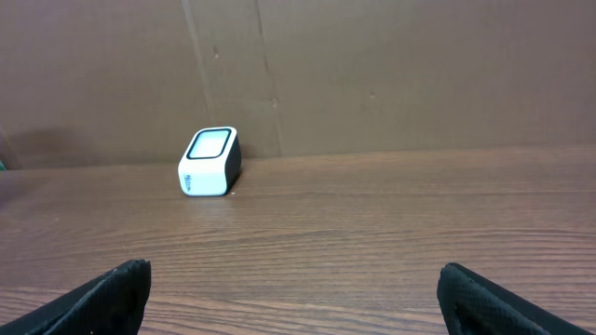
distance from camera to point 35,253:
0.45m
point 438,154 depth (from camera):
0.57m
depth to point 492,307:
0.07m
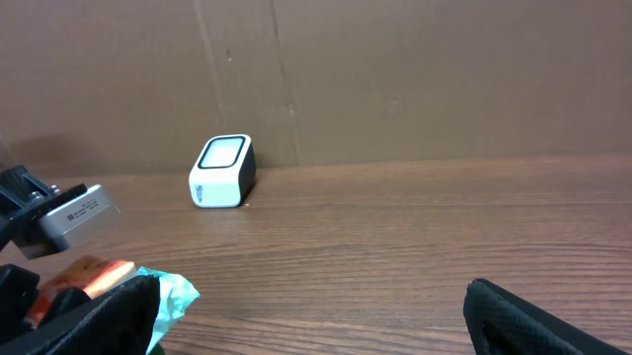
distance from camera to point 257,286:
0.36m
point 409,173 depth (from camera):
0.56m
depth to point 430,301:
0.31m
